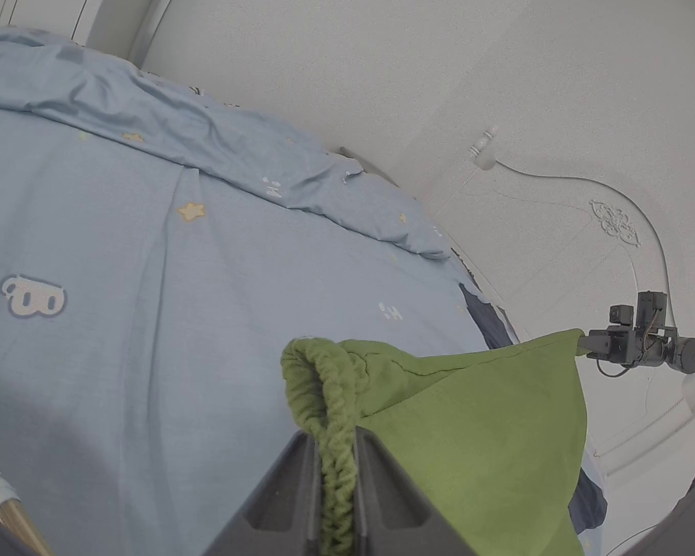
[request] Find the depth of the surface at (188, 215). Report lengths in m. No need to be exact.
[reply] 0.27
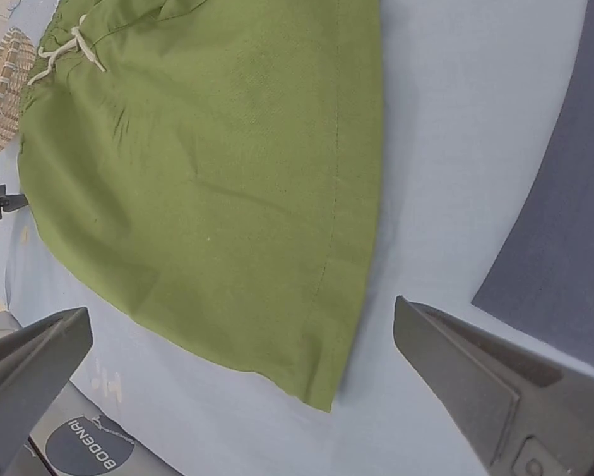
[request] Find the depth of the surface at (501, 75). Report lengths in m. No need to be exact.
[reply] 0.13
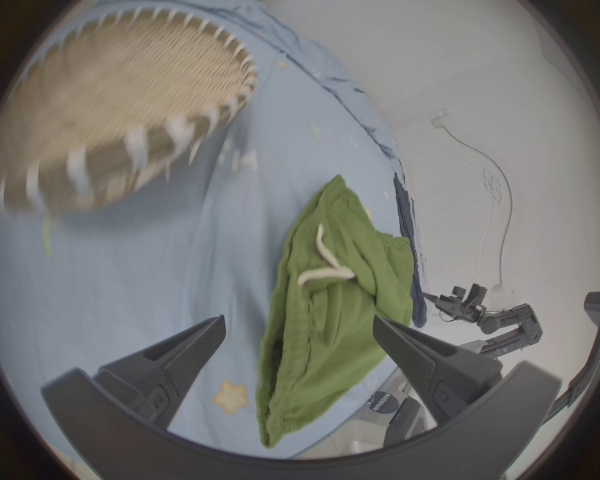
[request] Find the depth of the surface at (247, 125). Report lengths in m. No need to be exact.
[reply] 0.19
